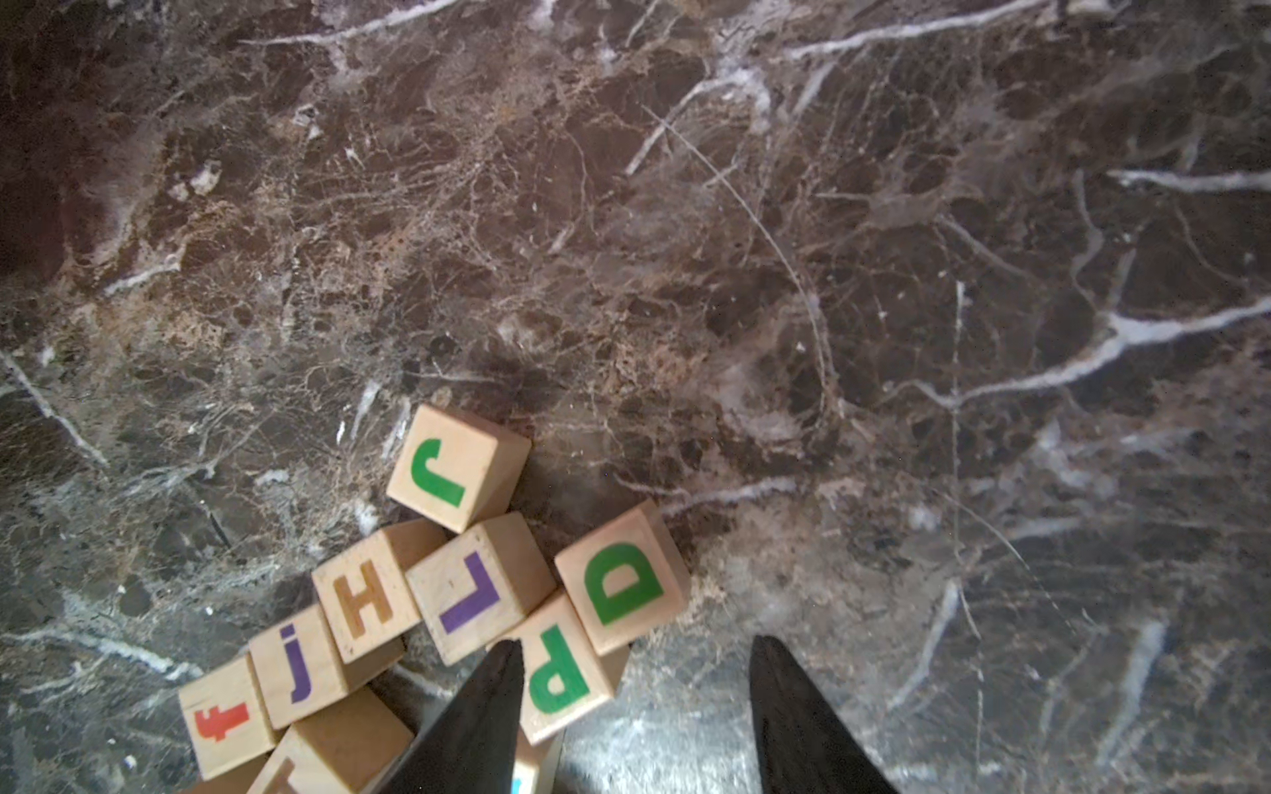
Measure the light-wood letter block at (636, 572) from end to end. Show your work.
Real size ≈ 3.3 cm
Edges: (574, 604), (678, 551)
Apparent size = √((678 − 574)² + (604 − 551)²) = 117 px
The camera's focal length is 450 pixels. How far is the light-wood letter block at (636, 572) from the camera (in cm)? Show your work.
Depth = focal length × real size / apparent size = 450 × 3.3 / 117 = 12.7 cm
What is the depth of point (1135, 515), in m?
0.134
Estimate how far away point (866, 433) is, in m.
0.148
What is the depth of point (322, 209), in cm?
19.0
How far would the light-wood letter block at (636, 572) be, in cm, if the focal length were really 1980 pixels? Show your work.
Depth = focal length × real size / apparent size = 1980 × 3.3 / 117 = 55.8 cm
